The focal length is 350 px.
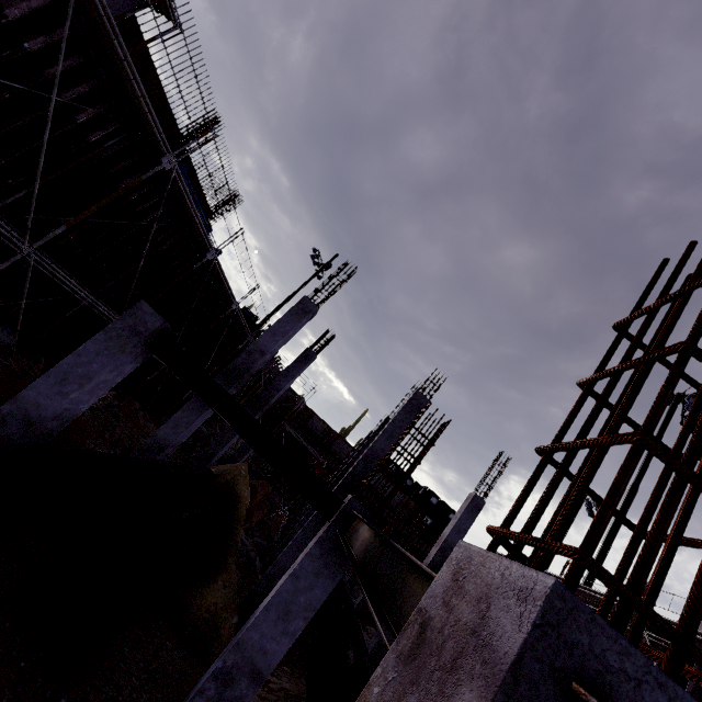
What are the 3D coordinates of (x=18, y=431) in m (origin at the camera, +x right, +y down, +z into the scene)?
(-5.10, 1.23, 5.38)

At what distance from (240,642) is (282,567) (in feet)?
16.4

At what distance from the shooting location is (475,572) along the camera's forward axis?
45.4 inches

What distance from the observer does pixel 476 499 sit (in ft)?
50.0

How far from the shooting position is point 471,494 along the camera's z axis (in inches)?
615

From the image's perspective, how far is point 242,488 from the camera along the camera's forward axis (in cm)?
1130

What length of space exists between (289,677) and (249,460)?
1257 centimetres

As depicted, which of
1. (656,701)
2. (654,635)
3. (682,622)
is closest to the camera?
(656,701)

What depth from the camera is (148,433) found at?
1525 centimetres

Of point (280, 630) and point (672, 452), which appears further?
point (280, 630)

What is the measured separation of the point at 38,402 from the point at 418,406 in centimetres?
917

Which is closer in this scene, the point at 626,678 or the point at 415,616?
the point at 626,678

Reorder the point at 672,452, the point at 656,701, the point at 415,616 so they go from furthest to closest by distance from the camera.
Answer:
the point at 672,452 → the point at 415,616 → the point at 656,701

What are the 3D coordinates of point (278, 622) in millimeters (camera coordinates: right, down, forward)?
(-1010, 3758, 4859)

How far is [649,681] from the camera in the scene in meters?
0.79

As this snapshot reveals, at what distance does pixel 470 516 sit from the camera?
49.1 feet

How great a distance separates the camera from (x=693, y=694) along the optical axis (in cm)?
839

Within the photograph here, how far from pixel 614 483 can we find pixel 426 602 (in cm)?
77

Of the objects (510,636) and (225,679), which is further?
(225,679)

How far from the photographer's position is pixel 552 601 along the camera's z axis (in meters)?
0.83

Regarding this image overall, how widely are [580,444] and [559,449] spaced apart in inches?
4.7

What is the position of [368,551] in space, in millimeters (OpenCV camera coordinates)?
(173, 2035, 3568)

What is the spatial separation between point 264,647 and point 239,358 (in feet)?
25.9
